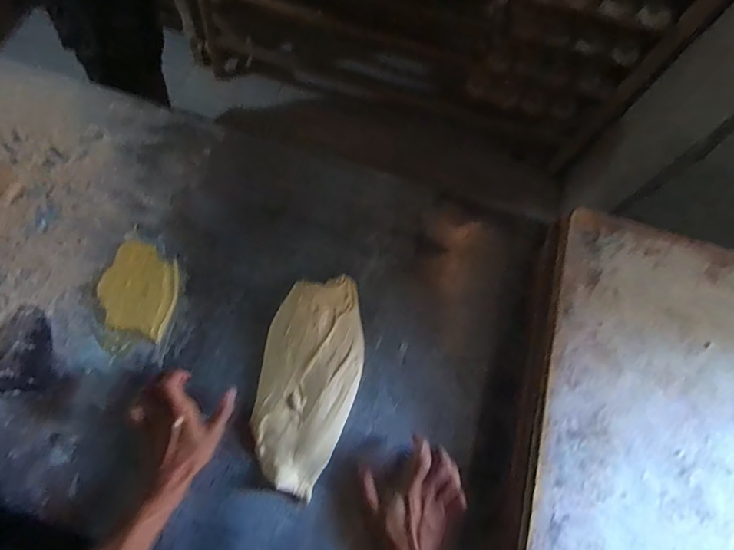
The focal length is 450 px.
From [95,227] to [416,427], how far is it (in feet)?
1.84

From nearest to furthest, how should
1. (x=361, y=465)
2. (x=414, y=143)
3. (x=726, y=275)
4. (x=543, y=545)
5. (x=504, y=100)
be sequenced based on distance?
(x=543, y=545) < (x=361, y=465) < (x=726, y=275) < (x=504, y=100) < (x=414, y=143)

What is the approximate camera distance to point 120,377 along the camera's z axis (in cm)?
59.3

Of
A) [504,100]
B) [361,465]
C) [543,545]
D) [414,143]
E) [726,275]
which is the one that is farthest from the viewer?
[414,143]

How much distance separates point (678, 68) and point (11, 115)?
1658 millimetres

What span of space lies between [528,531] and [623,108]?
4.772ft

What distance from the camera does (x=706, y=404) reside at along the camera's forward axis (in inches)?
24.15

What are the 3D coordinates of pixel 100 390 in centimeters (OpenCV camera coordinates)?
(-36.5, 15.8, 58.4)

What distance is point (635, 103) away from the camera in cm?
151.6

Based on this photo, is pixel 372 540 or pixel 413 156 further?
pixel 413 156

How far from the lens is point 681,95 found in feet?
4.48

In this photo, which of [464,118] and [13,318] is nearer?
[13,318]

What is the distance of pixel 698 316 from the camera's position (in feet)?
2.13

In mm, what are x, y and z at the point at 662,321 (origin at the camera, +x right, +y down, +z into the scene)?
(387, 61, 641)

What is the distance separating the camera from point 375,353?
0.65 meters

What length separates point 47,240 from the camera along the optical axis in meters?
0.65

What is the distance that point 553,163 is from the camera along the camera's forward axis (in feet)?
5.77

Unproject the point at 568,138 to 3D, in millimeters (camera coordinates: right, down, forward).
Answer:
(704, -485, 1688)

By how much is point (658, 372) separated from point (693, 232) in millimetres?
634

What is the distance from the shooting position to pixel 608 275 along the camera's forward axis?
65.6cm

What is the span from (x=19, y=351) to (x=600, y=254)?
2.661ft

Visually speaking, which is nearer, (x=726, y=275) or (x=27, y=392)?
(x=27, y=392)

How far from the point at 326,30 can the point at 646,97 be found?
117.3 centimetres
